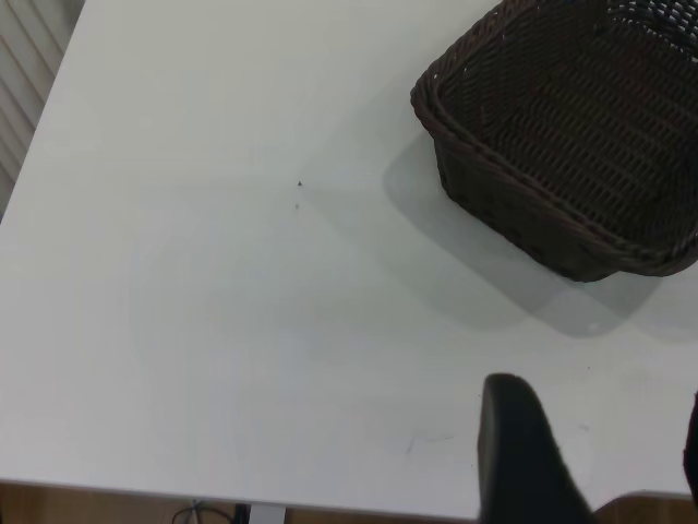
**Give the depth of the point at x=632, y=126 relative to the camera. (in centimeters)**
52.3 centimeters

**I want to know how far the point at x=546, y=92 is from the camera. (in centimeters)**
53.9 centimeters

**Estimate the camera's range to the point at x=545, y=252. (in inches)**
17.8 inches

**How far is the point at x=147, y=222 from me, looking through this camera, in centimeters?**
49.2 centimeters

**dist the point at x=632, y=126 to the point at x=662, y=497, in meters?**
0.277 meters

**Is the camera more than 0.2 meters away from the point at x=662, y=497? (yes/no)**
yes

